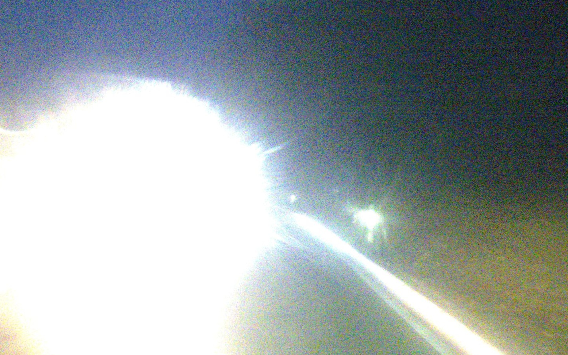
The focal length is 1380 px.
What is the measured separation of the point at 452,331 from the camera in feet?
46.0

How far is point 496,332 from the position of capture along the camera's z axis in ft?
41.7

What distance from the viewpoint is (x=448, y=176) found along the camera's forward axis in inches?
1721

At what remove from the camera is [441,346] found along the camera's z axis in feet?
42.9

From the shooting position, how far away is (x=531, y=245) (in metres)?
20.8

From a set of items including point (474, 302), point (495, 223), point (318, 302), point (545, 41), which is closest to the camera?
point (474, 302)

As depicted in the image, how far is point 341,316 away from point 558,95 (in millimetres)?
18350

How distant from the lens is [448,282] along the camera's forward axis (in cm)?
1936

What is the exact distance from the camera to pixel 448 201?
35286mm

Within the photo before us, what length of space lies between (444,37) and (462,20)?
1.08m

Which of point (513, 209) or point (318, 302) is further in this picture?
point (513, 209)

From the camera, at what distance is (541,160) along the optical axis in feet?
107

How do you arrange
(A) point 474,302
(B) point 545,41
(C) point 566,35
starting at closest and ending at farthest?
1. (A) point 474,302
2. (C) point 566,35
3. (B) point 545,41

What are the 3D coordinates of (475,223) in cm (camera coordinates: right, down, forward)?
(393, 95, 2826)

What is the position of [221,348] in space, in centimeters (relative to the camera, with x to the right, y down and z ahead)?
(-59, 160, 1296)

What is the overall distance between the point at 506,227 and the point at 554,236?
14.5 ft

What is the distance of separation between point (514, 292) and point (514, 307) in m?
1.95

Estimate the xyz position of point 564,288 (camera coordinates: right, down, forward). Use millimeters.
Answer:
(3257, 1282, 15962)

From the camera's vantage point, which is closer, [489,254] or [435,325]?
[435,325]

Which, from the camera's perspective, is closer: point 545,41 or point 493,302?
point 493,302

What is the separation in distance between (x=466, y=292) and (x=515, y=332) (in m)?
4.77

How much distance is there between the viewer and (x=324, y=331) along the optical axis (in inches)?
557

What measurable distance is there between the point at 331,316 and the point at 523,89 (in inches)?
917
